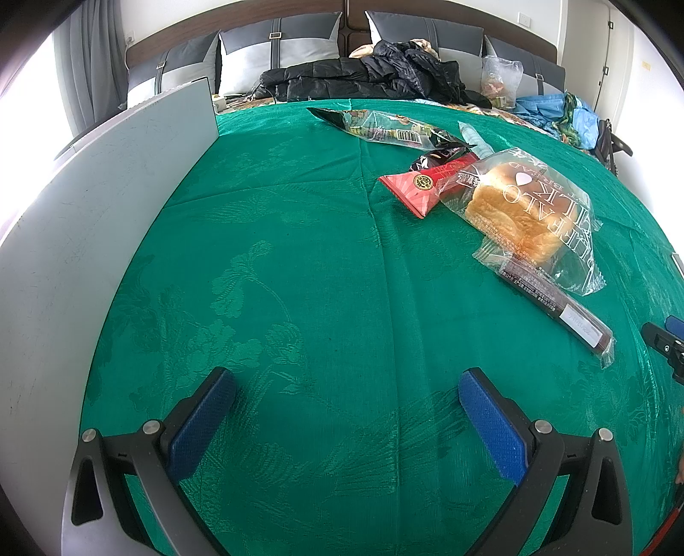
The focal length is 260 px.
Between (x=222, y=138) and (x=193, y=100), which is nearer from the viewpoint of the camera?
(x=193, y=100)

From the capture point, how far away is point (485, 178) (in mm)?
140

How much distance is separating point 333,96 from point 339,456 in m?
0.876

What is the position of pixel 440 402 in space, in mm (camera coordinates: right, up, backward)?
(42, -49, -105)

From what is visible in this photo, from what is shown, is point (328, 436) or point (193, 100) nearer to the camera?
point (328, 436)

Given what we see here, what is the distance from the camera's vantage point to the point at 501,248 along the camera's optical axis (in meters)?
0.153

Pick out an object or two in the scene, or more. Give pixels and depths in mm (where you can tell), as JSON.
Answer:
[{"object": "red packet", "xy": [423, 188], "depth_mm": 171}, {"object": "dark packet", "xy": [440, 155], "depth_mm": 210}, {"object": "grey-white panel", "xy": [86, 223]}, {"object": "black puffer jacket", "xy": [364, 77], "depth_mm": 695}, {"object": "long brown snack stick", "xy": [564, 312], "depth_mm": 118}, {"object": "bagged bread loaf", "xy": [526, 213], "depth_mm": 129}]

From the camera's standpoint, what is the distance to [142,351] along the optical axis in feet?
0.383

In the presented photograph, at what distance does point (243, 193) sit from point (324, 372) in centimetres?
16.8

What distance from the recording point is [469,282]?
0.475 ft

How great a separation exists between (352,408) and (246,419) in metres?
0.047

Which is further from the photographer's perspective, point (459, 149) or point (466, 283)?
point (459, 149)

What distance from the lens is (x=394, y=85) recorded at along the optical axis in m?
0.693

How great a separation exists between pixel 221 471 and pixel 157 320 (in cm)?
9.5

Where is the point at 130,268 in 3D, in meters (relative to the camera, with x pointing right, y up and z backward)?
(-0.169, 0.019, -0.155)

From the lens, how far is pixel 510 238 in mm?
148

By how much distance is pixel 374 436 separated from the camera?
97mm

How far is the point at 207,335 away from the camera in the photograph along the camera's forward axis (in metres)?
0.125
